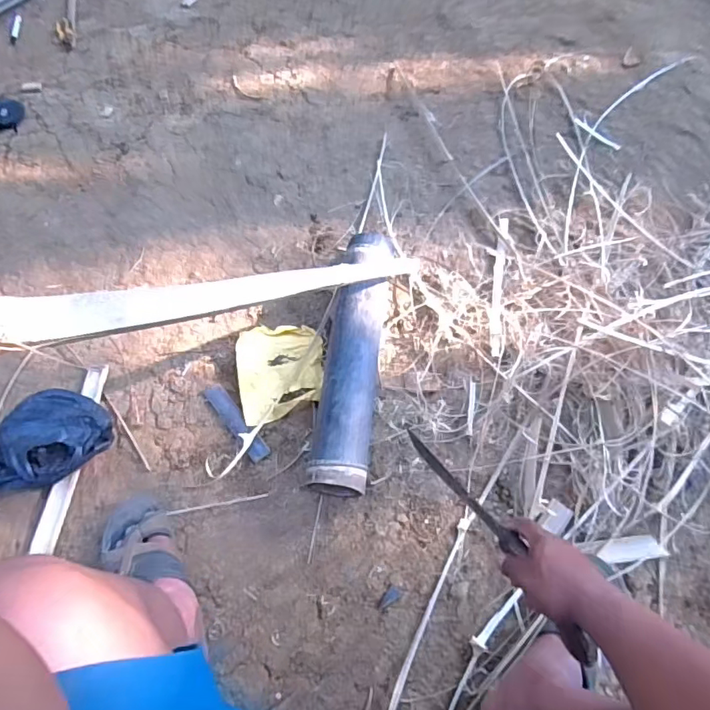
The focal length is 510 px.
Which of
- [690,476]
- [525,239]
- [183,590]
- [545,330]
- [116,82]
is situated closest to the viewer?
[183,590]

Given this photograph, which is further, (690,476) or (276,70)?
(276,70)

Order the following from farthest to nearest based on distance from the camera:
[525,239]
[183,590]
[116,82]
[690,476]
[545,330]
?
[116,82] > [525,239] > [545,330] > [690,476] > [183,590]

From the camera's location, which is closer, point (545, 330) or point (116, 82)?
point (545, 330)

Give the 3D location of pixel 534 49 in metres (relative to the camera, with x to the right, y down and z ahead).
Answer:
(0.502, -0.855, 1.417)

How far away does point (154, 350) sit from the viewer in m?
0.98

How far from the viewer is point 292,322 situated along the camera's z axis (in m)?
1.00

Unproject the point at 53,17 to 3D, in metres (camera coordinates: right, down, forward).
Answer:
(-0.946, -1.058, 1.588)

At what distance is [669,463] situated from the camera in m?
0.80

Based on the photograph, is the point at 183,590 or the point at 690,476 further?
the point at 690,476

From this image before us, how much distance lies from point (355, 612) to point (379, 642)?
52 mm

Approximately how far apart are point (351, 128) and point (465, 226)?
0.41m

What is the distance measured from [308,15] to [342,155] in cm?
65.7

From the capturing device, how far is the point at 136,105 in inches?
53.01

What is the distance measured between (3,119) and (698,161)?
66.30 inches

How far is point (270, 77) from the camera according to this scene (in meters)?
1.39

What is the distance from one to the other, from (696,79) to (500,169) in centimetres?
64.0

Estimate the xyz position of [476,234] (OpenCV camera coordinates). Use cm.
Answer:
(25.9, -25.7, 108.0)

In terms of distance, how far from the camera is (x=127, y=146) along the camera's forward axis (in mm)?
1261

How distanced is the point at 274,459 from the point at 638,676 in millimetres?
601

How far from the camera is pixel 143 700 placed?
0.34 meters

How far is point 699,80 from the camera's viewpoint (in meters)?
1.31

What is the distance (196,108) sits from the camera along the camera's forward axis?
1341 mm
